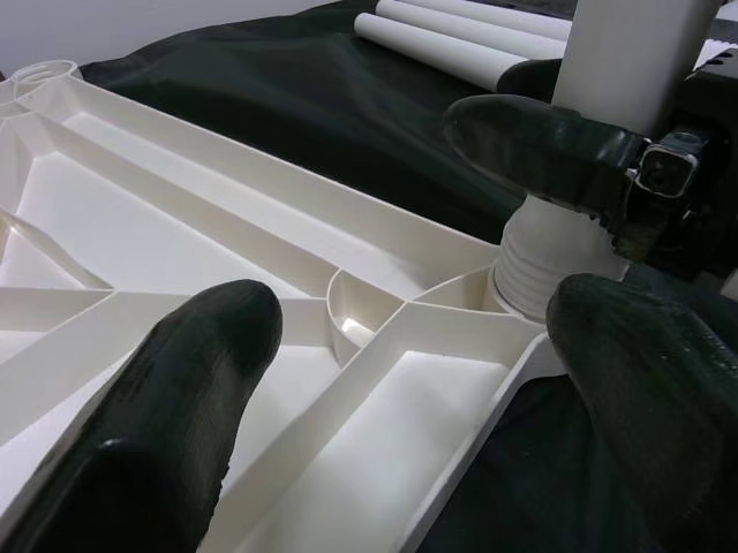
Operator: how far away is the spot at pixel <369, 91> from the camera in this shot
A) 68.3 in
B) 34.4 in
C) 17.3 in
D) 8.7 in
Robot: C)
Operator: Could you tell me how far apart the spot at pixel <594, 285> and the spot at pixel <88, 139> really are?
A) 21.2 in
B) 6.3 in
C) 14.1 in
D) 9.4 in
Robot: C)
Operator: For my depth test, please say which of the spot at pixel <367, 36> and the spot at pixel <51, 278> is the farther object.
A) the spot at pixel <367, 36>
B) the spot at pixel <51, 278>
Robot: A)
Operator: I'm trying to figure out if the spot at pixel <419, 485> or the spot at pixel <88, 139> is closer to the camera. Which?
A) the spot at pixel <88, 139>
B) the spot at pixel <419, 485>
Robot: B)
